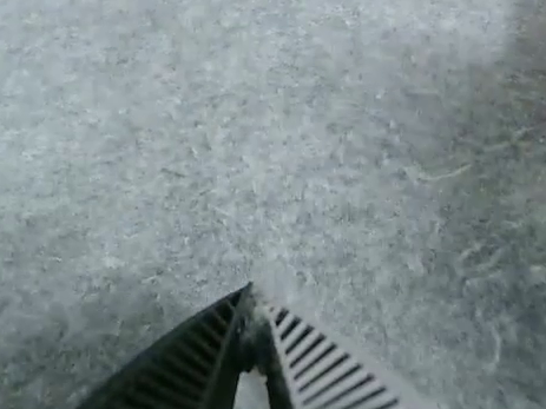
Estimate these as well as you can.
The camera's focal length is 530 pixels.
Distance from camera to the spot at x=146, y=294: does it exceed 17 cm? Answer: Yep.
